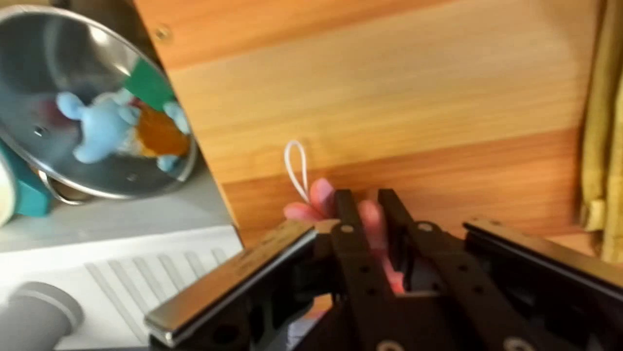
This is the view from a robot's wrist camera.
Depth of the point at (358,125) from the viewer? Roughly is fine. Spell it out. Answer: sixteen centimetres
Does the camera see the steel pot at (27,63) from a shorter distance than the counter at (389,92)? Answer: no
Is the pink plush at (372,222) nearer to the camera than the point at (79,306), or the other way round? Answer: the pink plush at (372,222)
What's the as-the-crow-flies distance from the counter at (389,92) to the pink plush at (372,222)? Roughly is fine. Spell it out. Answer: six centimetres
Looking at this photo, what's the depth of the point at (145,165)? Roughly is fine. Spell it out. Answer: twenty-seven centimetres
